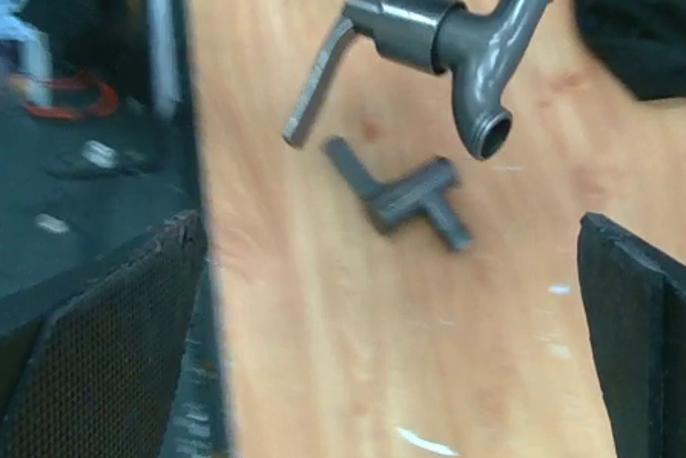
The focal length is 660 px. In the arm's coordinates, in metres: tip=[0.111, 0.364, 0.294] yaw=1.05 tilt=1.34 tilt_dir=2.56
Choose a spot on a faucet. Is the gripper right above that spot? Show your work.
Faucet: pixel (432, 36)
Spot straight below the gripper: (298, 381)
Error right in the image ≈ 0.021 m
Error up in the image ≈ 0.086 m
Image right, in the arm's axes = (cos(yaw), sin(yaw)) = (cos(1.05), sin(1.05)) = (0.498, 0.867)
Image up, in the arm's axes = (-sin(yaw), cos(yaw)) = (-0.867, 0.498)
Move = error right · image right + error up · image up = 0.021 · (0.498, 0.867) + 0.086 · (-0.867, 0.498) = (-0.064, 0.061) m
Target = tip + move = (0.111, 0.364) + (-0.064, 0.061) = (0.047, 0.425) m
Distance to move = √((-0.064)² + 0.061²) = 0.088 m
Lined up (within 0.02 m)? 0.088 ≥ 0.02, so no
